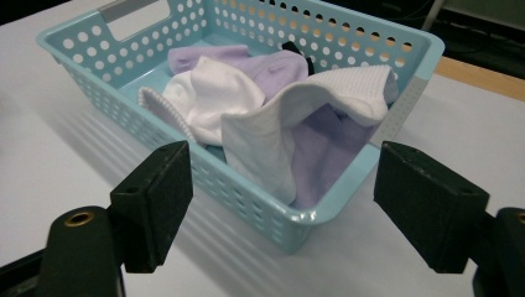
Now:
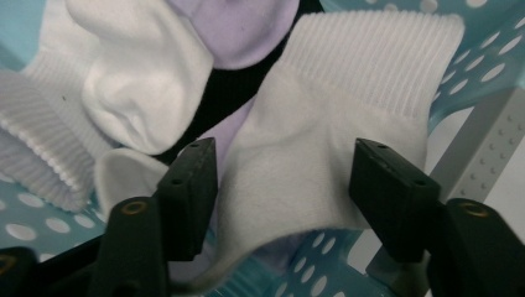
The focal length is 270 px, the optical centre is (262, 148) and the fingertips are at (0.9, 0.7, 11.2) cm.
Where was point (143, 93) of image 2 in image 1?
[222, 118]
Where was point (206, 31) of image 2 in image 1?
[259, 86]
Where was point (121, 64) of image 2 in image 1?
[208, 108]
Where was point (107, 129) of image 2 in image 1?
[201, 135]
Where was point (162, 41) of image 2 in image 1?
[238, 88]
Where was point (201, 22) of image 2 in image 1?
[257, 82]
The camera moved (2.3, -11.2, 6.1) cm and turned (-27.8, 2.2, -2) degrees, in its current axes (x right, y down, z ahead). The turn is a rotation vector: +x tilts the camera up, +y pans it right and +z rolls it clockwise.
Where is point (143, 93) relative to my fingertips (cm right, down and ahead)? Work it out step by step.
Match in image 1: (222, 118)
Lens distortion: small
Corrected for the turn = (222, 118) rotated by (27.8, -2.2, 2) degrees = (206, -38)
Shift in y = -38 − 93 = -131 px
Pixels from centre = -38 − 148 = -186 px
Depth = (focal length × move down − pixels from centre × move ahead) ÷ shift = (270 × (-11.2) − (-186) × 6.1) ÷ (-131) = (-3024 − (-1134.6)) ÷ (-131) = -1889.4 ÷ (-131) = 14.4 cm
Right of the camera = (x − centre x) × depth ÷ focal length = (143 − 262) × 14.4 ÷ 270 = -6.3 cm
Down from the camera = (y − centre y) × depth ÷ focal length = (93 − 148) × 14.4 ÷ 270 = -2.9 cm
Offset = (right, down, depth) − fingertips = (-6.3, -2.9, 14.4) − (0.9, 0.7, 11.2) = (-7.2, -3.6, 3.2) cm
Is that point where the fingertips would close? no
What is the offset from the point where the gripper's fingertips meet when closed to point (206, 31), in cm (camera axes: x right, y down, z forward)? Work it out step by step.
Match in image 1: (259, 86)
Lens distortion: small
Corrected for the turn = (259, 86) rotated by (27.8, -2.2, 2) degrees = (252, -85)
Shift in y = -85 − 31 = -116 px
Pixels from centre = -85 − 148 = -233 px
Depth = (focal length × move down − pixels from centre × move ahead) ÷ shift = (270 × (-11.2) − (-233) × 6.1) ÷ (-116) = (-3024 − (-1421.3)) ÷ (-116) = -1602.7 ÷ (-116) = 13.8 cm
Right of the camera = (x − centre x) × depth ÷ focal length = (206 − 262) × 13.8 ÷ 270 = -2.9 cm
Down from the camera = (y − centre y) × depth ÷ focal length = (31 − 148) × 13.8 ÷ 270 = -6.0 cm
Offset = (right, down, depth) − fingertips = (-2.9, -6.0, 13.8) − (0.9, 0.7, 11.2) = (-3.8, -6.7, 2.6) cm
Is that point where the fingertips would close? no
